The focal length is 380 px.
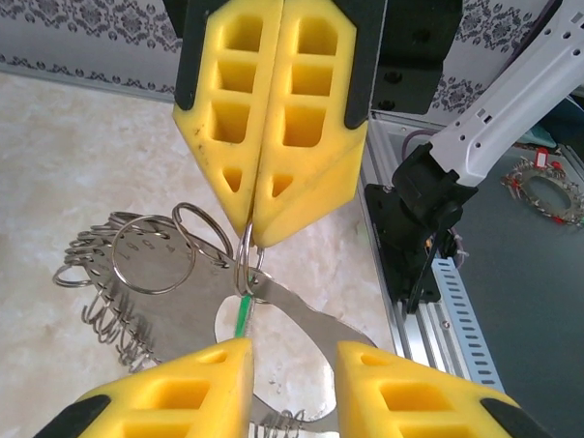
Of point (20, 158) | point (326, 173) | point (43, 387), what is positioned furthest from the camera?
point (20, 158)

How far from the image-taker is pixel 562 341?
1.664ft

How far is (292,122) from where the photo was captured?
0.324 ft

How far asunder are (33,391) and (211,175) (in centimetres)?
33.9

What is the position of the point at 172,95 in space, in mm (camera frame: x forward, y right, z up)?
(634, -200, 207)

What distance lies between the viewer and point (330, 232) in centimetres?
52.1

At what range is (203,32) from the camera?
0.100 m

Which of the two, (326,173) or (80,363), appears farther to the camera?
(80,363)

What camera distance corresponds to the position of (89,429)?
2.20 inches

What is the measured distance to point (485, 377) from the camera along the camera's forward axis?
44.1 centimetres

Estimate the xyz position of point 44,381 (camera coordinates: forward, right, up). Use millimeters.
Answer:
(327, -215, -141)

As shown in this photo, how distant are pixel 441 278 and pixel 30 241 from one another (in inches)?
19.76

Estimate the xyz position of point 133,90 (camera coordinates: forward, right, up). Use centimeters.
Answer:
(61.8, -25.8, 21.0)

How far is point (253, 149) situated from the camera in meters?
0.096

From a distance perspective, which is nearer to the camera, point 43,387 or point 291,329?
point 43,387

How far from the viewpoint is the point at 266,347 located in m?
0.397

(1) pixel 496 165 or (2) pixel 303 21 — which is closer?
(2) pixel 303 21

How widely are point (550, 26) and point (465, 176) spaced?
15.5 cm

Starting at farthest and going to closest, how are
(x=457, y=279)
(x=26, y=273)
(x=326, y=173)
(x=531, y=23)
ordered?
(x=531, y=23) → (x=457, y=279) → (x=26, y=273) → (x=326, y=173)

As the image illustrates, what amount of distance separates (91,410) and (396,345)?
425 mm

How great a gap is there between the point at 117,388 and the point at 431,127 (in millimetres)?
798

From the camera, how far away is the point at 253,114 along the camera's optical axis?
9.7 centimetres

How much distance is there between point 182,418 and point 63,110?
1.963 ft
